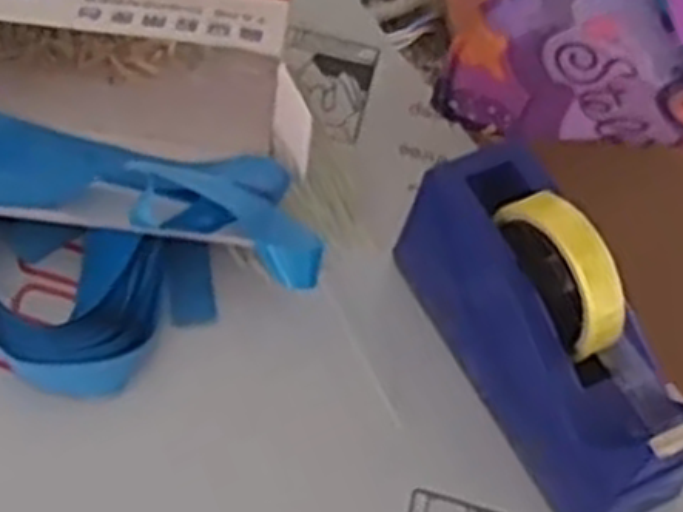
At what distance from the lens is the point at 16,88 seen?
72.6 cm

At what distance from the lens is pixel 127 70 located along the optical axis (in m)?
0.753

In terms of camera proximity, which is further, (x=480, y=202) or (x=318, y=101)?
(x=318, y=101)

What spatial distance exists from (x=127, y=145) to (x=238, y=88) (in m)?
0.087

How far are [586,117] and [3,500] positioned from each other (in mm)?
418

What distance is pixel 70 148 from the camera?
0.697m

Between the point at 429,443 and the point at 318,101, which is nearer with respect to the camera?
the point at 429,443

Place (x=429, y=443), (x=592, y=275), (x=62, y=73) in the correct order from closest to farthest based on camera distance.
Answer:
1. (x=592, y=275)
2. (x=429, y=443)
3. (x=62, y=73)

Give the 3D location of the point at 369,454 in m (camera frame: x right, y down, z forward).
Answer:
(0.015, 0.111, 0.651)

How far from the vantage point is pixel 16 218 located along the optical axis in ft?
2.203

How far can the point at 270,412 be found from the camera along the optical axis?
0.652 metres

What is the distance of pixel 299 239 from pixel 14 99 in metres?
0.218

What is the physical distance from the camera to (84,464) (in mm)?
618

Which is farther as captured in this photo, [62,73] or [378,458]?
[62,73]

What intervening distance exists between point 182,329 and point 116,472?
9.5cm

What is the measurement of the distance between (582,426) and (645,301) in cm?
54.0

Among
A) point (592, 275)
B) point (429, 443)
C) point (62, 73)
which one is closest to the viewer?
point (592, 275)

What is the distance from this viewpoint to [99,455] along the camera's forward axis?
0.621 metres

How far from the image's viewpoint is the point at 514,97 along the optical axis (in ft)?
2.397

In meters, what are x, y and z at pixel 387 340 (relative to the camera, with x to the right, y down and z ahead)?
(0.027, 0.050, 0.692)

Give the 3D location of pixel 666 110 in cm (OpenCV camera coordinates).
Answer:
(20.6, -9.3, 75.1)

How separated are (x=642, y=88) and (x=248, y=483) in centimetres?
36.3

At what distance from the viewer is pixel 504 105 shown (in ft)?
2.365
